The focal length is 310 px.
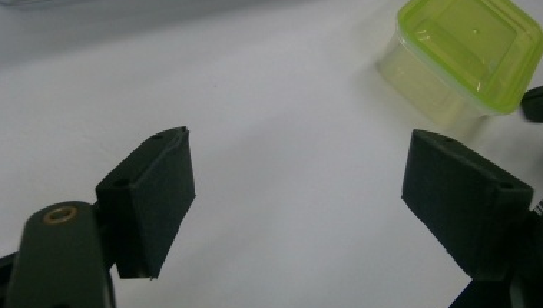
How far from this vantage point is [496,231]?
0.244 ft

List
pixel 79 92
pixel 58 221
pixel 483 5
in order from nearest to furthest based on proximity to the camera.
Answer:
pixel 58 221, pixel 79 92, pixel 483 5

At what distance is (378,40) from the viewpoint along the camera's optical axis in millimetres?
290

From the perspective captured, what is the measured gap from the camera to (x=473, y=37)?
251mm

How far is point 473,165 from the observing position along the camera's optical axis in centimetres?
7.8

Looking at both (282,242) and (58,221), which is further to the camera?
(282,242)

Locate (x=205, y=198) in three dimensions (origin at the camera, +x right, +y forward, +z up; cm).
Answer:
(-3.8, 18.0, -2.6)

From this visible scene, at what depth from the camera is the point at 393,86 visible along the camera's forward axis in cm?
26.8

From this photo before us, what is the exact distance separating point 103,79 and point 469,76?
0.832 ft

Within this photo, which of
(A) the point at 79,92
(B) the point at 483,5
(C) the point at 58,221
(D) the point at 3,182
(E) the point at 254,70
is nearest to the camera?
(C) the point at 58,221

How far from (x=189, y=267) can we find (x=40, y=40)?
6.53 inches

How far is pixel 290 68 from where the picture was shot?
0.243m

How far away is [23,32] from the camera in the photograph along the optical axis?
193mm

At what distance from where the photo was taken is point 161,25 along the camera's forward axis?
8.86 inches

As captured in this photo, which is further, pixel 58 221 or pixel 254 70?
pixel 254 70

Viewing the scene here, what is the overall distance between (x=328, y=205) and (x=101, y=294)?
0.536 ft

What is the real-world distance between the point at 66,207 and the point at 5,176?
4.71 inches

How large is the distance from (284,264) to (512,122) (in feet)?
0.895

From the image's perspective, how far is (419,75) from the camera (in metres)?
0.284

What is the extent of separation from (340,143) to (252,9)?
13.5 centimetres

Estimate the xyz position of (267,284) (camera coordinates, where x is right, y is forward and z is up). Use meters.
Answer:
(-0.002, 0.169, -0.071)

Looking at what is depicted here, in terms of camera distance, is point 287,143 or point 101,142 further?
point 287,143

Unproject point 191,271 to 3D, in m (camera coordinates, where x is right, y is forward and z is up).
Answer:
(-0.041, 0.161, -0.061)
